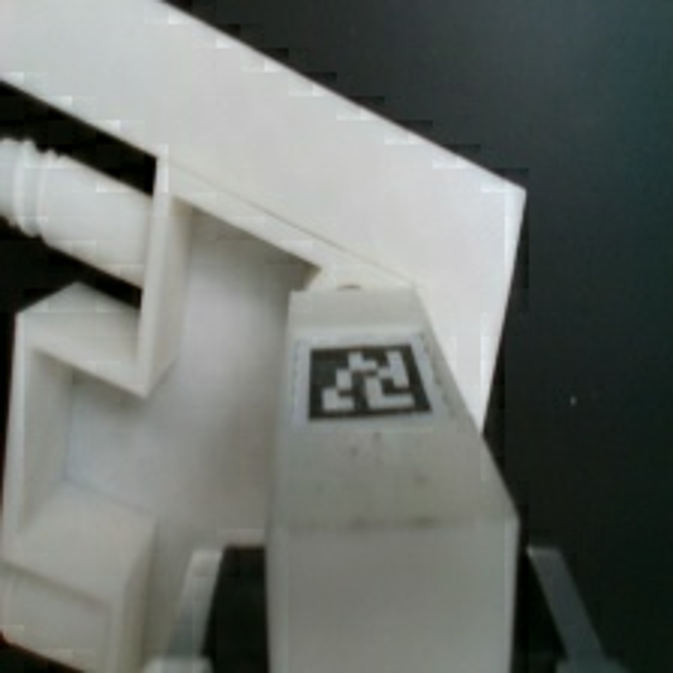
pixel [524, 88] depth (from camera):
0.149 m
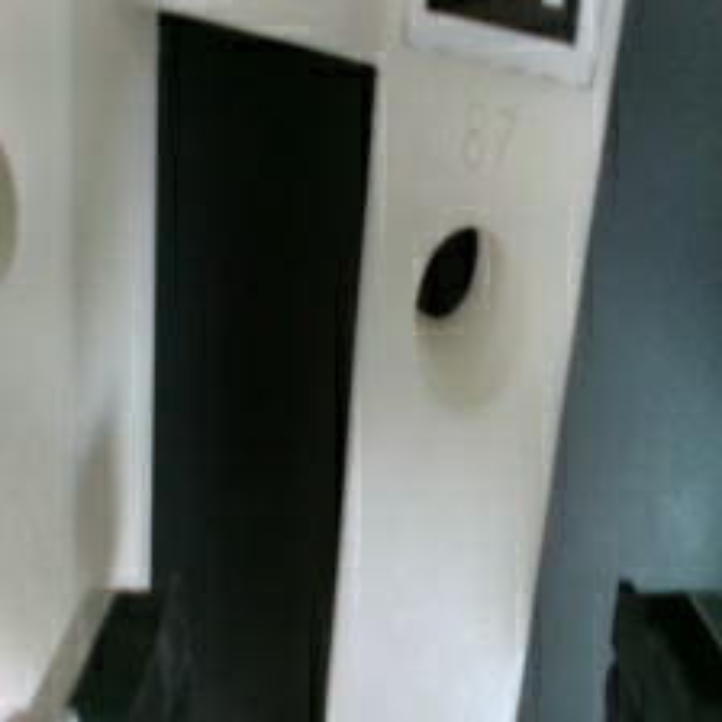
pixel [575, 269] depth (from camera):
0.072 m
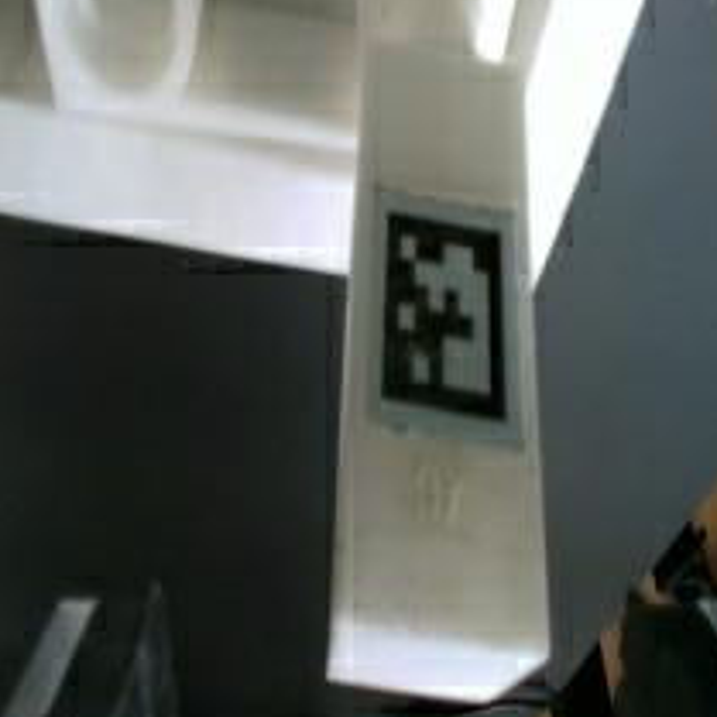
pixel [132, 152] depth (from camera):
0.136 m
